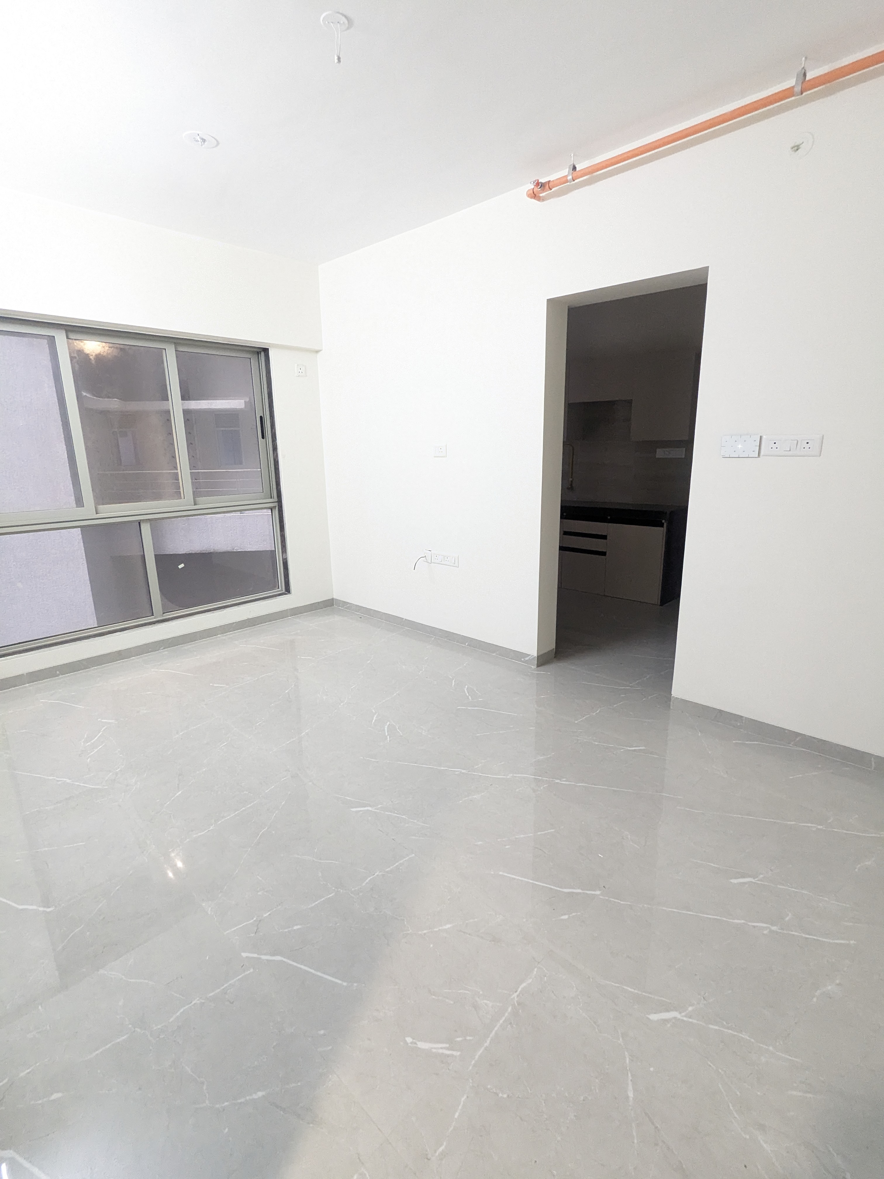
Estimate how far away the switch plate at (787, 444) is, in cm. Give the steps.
Edge pixels: (761, 445), (821, 445)
Real size ≈ 25.7 cm
Size in the image = 821 − 761 = 60 px
Focal length ≈ 540 px
Depth = focal length × real size / size in the image = 540 × 25.7 / 60 = 231.3 cm
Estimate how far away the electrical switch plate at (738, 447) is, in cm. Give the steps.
Edge pixels: (720, 446), (759, 446)
Real size ≈ 17.4 cm
Size in the image = 759 − 720 = 39 px
Depth = focal length × real size / size in the image = 540 × 17.4 / 39 = 240.9 cm
